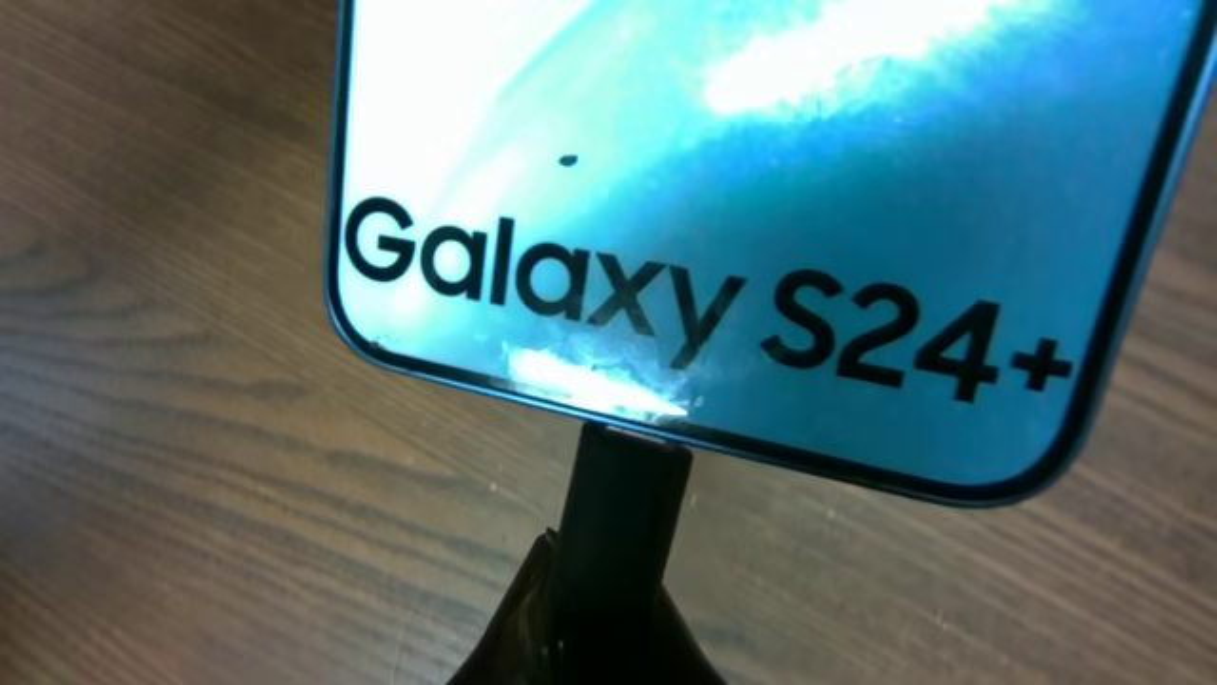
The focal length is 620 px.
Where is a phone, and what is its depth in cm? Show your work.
Location: (753, 229)
Edge pixels: (328, 253), (1149, 253)
Size in the image = 1149 - 328 = 821 px
Real size ≈ 7.3 cm
Distance from the camera = focal length × real size / size in the image = 620 × 7.3 / 821 = 5.5 cm
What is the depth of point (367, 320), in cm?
6.5
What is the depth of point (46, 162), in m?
0.266
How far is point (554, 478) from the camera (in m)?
0.211
